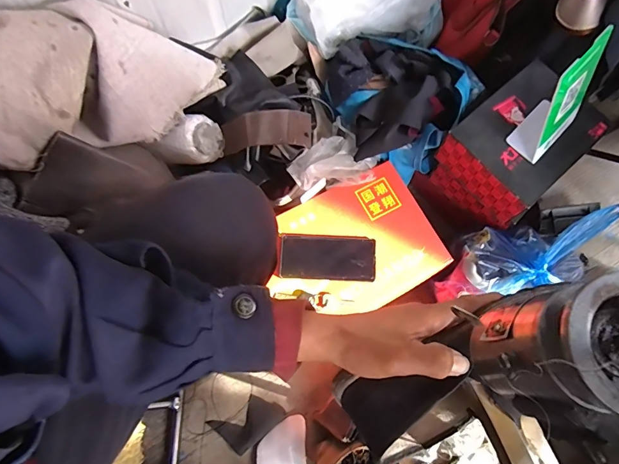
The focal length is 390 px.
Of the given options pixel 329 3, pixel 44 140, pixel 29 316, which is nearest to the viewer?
pixel 29 316

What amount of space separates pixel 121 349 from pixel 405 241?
49.3 cm

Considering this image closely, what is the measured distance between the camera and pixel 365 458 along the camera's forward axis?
60.9cm

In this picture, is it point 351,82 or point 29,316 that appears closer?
point 29,316

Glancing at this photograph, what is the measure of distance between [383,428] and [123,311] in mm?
220

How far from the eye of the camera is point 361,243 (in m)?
0.646

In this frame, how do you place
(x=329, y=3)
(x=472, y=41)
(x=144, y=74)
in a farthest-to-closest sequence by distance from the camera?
1. (x=472, y=41)
2. (x=329, y=3)
3. (x=144, y=74)

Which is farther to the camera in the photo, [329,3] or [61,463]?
[329,3]

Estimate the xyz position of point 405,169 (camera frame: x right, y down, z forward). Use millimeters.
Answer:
(180, -115, 724)

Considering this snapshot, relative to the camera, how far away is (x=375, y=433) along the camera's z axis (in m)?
0.303

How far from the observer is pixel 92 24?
1.672 ft

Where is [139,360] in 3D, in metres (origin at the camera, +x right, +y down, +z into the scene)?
(-0.121, 0.093, 0.277)

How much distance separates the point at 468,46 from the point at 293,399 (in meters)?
0.759

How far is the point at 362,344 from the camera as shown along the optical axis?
29.7 cm

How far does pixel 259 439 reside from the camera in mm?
660

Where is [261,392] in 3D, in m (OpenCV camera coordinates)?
(-0.086, 0.294, 0.690)

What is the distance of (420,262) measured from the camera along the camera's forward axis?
655 mm

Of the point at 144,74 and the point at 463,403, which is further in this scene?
the point at 144,74

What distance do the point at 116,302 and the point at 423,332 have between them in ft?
0.775

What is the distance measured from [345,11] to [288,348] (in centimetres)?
58.2

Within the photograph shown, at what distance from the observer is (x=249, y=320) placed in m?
0.306

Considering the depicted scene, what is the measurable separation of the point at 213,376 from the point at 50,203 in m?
0.379

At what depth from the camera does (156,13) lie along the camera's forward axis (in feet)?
2.049
